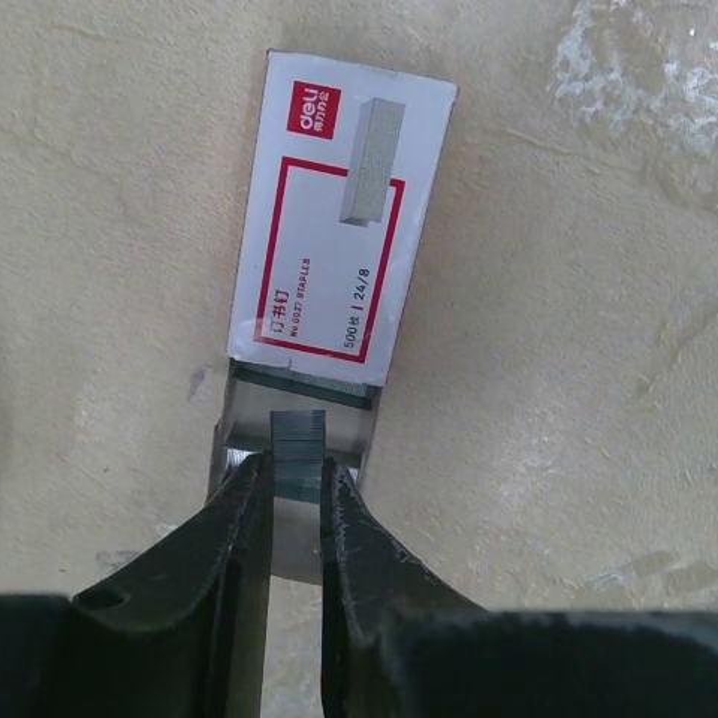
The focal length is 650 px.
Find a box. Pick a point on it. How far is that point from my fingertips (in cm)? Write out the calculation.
Where the fingertips would meet: pixel (296, 470), depth ≈ 14.8 cm
Box: pixel (355, 118), depth ≈ 13.3 cm
Ahead = object depth - fingertip depth = 13.3 - 14.8 = -1.5 cm
Right of the fingertips ≈ 1.3 cm
Down from the fingertips ≈ -7.5 cm
Distance = √(ahead² + right² + down²) = √((-1.5)² + 1.3² + (-7.5)²) = 7.8 cm
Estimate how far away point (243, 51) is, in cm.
14.1
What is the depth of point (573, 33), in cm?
13.5
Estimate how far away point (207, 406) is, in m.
0.171
